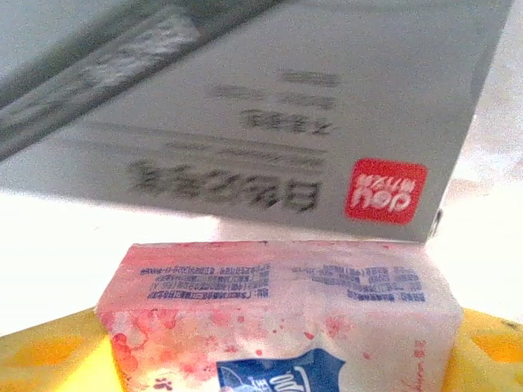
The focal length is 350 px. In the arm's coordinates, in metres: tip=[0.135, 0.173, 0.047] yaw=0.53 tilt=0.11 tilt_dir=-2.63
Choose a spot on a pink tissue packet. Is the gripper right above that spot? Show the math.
Pink tissue packet: at (276, 321)
Spot straight below the gripper: (278, 314)
Error right in the image ≈ 0.001 m
Error up in the image ≈ 0.018 m
Image right, in the arm's axes = (cos(yaw), sin(yaw)) = (cos(0.53), sin(0.53)) = (0.863, 0.506)
Image up, in the arm's axes = (-sin(yaw), cos(yaw)) = (-0.506, 0.863)
Move = error right × image right + error up × image up = 0.001 × (0.863, 0.506) + 0.018 × (-0.506, 0.863) = (-0.008, 0.016) m
New position = tip + move = (0.135, 0.173) + (-0.008, 0.016) = (0.127, 0.189) m
Length of the move = √((-0.008)² + 0.016²) = 0.018 m
Lined up (within 0.02 m)? 0.018 < 0.02, so yes
